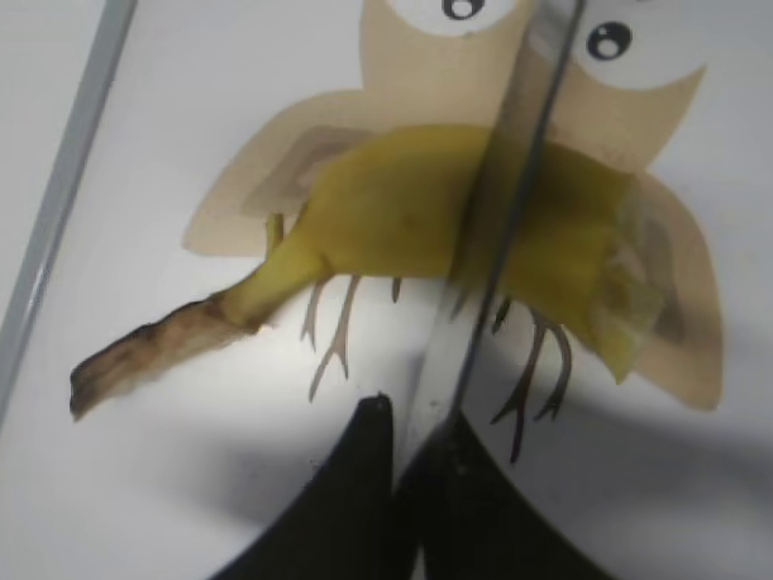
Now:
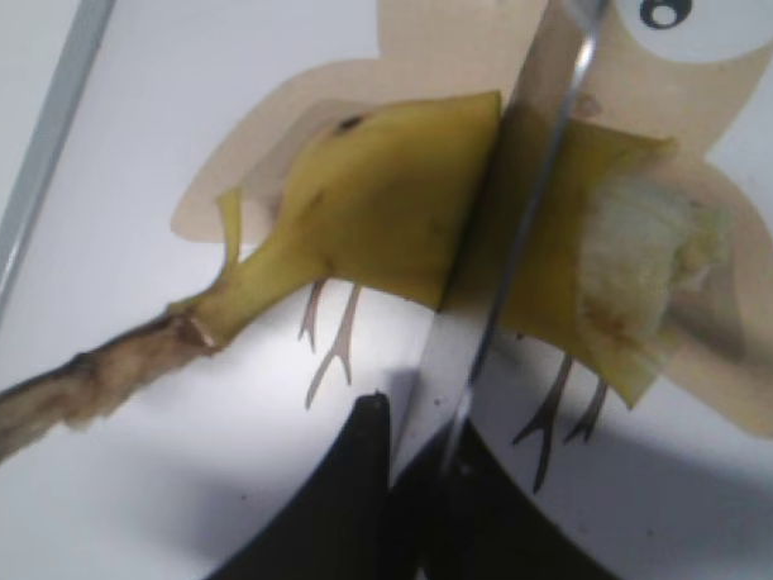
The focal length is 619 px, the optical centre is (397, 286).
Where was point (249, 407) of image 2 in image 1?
[260, 400]
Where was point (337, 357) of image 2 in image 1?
[335, 354]
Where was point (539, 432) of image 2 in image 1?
[513, 413]
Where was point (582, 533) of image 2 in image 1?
[551, 498]
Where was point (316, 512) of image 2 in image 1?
on the gripper
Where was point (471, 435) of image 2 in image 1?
on the gripper
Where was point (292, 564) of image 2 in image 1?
on the gripper
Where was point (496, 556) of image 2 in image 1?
on the gripper
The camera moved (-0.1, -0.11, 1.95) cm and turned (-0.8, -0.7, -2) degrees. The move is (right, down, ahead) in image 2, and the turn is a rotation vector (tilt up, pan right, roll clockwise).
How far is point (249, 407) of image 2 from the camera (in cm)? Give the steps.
Same point in image 1: (260, 400)
Lens distortion: small
Without the rotation = (260, 400) rotated by (0.8, 0.7, 2) degrees = (265, 386)
Parallax in y = 386 - 407 = -21 px
Pixels from centre = 386 - 286 = 100 px
Depth = (focal length * move down - pixels from centre * move ahead) / parallax = (619 * (-0.11) - 100 * 1.95) / (-21) = (-68.09 - 195) / (-21) = -263.09 / (-21) = 12.5 cm
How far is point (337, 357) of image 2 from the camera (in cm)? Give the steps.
Same point in image 1: (335, 354)
Lens distortion: small
Without the rotation = (335, 354) rotated by (0.8, 0.7, 2) degrees = (341, 343)
Parallax in y = 343 - 357 = -14 px
Pixels from centre = 343 - 286 = 57 px
Depth = (focal length * move down - pixels from centre * move ahead) / parallax = (619 * (-0.11) - 57 * 1.95) / (-14) = (-68.09 - 111.15) / (-14) = -179.24 / (-14) = 12.8 cm
